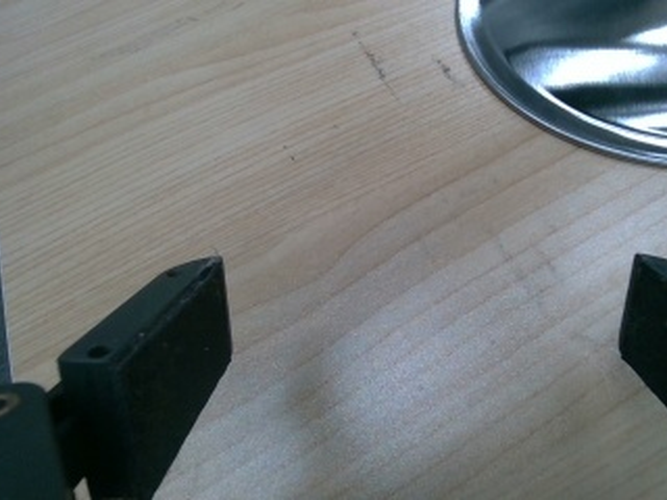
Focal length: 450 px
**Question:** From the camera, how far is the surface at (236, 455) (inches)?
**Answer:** 5

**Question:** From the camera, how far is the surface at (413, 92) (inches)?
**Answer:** 6

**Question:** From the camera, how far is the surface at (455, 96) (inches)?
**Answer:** 6

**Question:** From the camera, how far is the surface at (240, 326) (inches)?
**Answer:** 5

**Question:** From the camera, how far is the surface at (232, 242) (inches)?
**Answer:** 6

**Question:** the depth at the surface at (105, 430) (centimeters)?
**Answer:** 7

